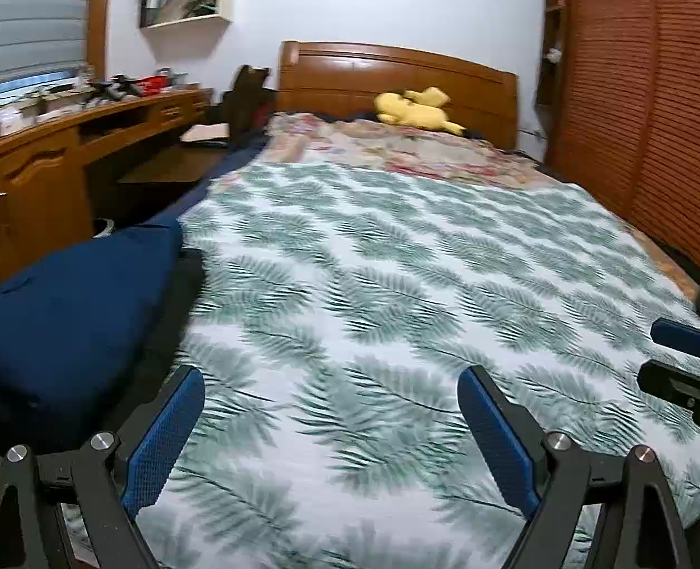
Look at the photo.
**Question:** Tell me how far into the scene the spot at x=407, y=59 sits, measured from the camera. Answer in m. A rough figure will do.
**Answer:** 1.57

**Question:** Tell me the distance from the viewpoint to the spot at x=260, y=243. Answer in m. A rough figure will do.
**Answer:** 0.53

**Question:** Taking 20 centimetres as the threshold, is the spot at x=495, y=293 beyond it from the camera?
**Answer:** Yes.

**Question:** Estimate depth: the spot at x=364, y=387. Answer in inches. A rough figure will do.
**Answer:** 12

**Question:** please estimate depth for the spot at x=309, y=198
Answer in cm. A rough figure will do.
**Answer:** 73

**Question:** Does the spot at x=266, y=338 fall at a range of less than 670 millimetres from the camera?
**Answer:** Yes.

